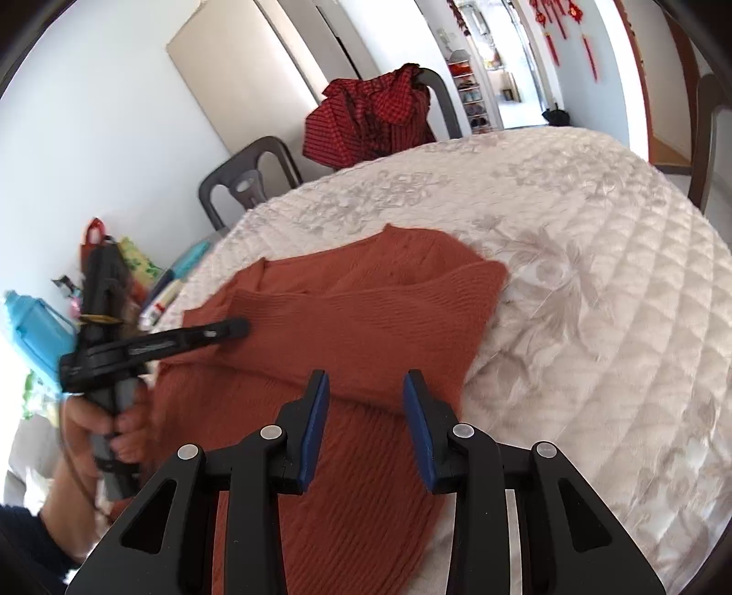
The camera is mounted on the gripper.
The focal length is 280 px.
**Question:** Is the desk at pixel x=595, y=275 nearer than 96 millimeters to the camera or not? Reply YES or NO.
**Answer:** NO

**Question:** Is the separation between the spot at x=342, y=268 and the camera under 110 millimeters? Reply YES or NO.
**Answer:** NO

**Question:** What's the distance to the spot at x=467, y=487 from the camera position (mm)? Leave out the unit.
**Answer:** 55

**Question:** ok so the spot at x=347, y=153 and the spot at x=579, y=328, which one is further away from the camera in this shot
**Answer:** spot at x=347, y=153

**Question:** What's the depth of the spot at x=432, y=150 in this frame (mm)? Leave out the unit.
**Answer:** 437

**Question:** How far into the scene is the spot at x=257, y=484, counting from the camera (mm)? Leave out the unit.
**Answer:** 55

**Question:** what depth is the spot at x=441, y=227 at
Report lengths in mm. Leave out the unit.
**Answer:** 254

